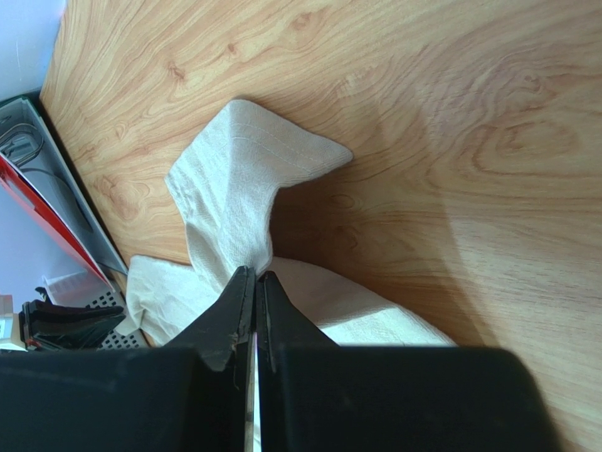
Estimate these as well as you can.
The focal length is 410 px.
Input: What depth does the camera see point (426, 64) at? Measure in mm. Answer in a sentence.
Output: Its depth is about 112mm.
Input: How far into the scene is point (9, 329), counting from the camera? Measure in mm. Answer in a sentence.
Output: The depth is 458mm.
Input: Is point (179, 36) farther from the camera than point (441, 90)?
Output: yes
